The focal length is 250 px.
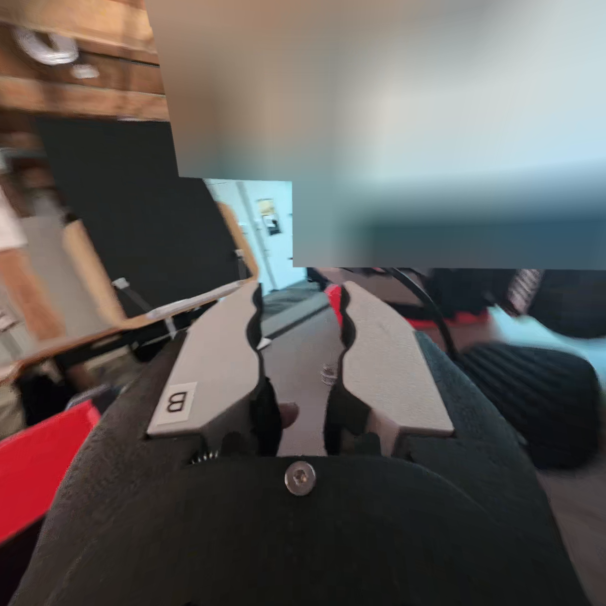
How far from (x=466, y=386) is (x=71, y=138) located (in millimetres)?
768

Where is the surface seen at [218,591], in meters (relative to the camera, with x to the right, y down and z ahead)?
(-0.012, 0.042, 0.037)

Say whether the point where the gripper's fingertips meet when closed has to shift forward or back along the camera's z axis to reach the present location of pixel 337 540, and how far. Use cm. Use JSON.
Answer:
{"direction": "back", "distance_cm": 10.2}

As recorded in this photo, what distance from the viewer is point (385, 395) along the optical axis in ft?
0.228

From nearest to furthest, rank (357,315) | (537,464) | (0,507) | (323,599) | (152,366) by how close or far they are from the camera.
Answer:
(323,599), (152,366), (357,315), (537,464), (0,507)

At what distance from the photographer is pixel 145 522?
4.4 cm

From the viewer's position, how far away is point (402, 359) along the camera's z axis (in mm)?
81

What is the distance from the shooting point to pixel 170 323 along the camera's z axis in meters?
0.563

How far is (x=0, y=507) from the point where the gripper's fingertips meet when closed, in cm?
37.8

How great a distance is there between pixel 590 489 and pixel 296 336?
49.6cm

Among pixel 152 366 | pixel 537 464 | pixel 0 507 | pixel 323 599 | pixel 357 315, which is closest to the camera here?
pixel 323 599

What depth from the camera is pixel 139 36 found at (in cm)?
249.9

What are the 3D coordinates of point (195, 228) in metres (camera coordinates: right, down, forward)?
(-0.251, -0.173, 0.593)

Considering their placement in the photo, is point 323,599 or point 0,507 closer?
point 323,599

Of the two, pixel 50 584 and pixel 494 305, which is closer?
pixel 50 584

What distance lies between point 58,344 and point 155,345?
1.712 ft

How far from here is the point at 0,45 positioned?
2453 mm

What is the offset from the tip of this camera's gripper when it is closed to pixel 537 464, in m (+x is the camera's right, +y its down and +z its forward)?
(0.179, 0.132, 0.050)

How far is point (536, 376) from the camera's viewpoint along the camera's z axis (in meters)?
0.263

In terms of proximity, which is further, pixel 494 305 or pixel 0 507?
pixel 0 507

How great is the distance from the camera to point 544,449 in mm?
196

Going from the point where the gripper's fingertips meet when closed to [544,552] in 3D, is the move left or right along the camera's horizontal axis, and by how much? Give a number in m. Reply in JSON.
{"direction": "right", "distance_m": 0.042}

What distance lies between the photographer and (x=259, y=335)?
10.1 cm

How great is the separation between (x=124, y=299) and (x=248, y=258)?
282 millimetres

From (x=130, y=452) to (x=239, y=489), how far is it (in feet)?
0.094

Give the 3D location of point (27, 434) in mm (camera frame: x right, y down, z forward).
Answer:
(-286, 137, 264)

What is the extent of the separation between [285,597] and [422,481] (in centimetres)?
2.9
